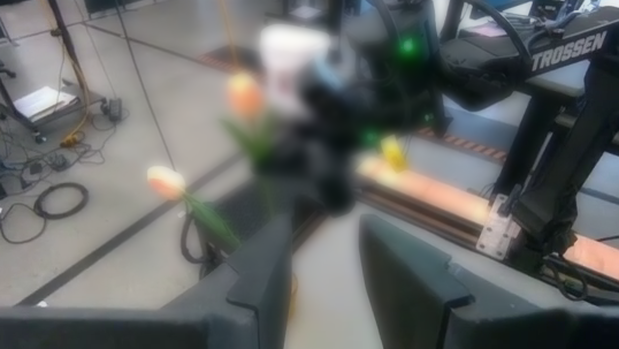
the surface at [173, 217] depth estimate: 1.95 m
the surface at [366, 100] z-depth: 0.37 m
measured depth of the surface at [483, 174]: 2.24 m
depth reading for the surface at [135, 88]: 3.13 m
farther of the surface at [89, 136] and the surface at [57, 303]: the surface at [89, 136]
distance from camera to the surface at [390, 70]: 0.34 m
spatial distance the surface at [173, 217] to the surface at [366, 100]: 1.79 m
